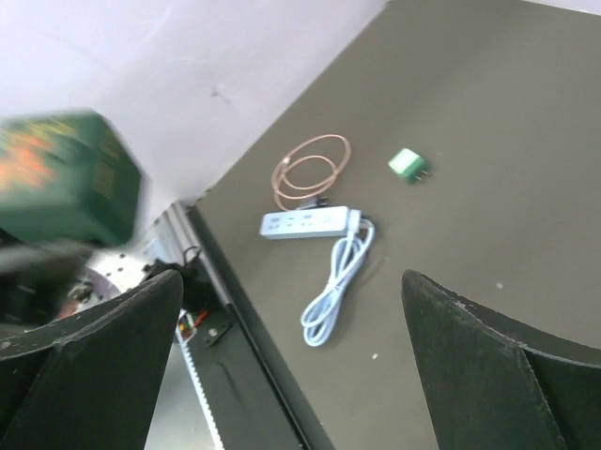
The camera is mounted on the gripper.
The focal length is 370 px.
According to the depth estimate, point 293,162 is 75.1cm from the camera.
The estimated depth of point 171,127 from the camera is 80.8cm.
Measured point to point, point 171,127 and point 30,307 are 66.0cm apart.
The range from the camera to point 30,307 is 21.8cm.
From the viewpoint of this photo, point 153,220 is 92.6cm away.
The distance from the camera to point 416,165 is 56.6cm.
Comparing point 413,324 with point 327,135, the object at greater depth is point 327,135.
